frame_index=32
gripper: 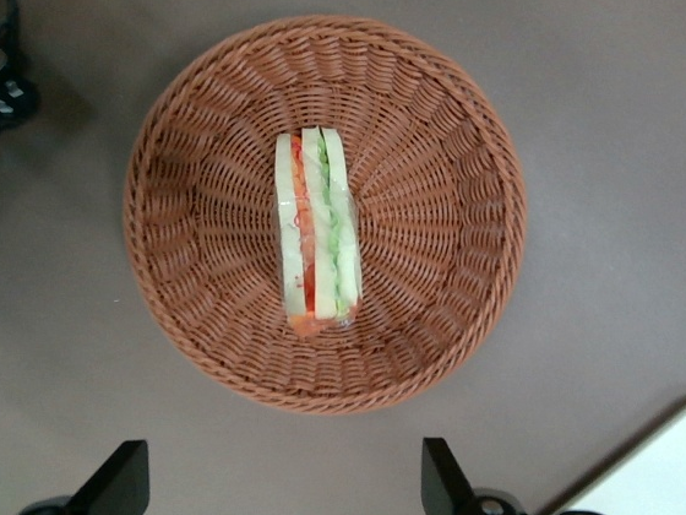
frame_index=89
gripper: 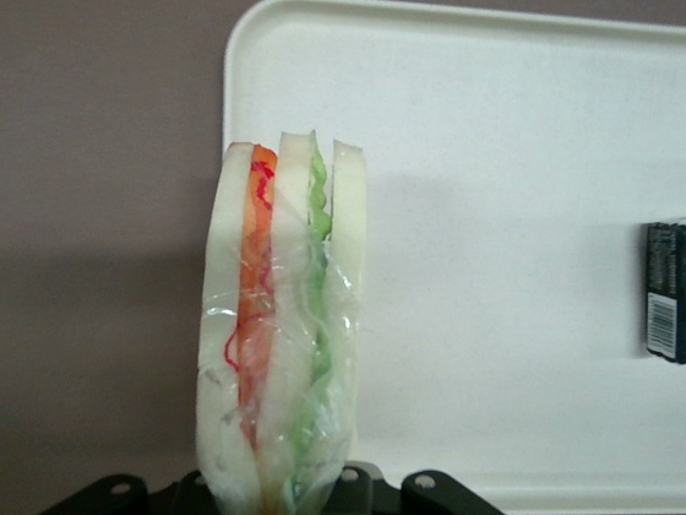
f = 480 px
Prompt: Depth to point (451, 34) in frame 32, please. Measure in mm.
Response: 361 mm

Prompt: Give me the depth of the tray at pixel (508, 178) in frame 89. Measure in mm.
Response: 248 mm

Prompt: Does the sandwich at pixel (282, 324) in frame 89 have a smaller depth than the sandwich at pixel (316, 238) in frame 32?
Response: yep

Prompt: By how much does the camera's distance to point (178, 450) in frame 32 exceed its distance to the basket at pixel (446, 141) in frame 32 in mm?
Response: 97 mm

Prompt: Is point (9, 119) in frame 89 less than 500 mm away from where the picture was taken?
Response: yep

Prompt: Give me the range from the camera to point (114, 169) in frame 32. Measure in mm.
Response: 397 mm

